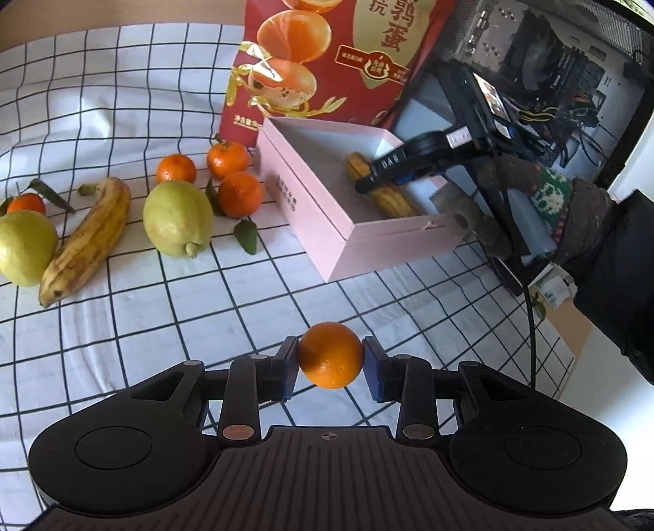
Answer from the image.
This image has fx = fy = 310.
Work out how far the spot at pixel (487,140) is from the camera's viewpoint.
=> 20.4 centimetres
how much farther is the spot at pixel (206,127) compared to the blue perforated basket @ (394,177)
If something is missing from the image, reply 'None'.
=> None
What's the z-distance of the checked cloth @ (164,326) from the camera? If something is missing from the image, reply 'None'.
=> 19.4 centimetres
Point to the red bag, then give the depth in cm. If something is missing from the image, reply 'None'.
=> (327,61), 31.0 centimetres
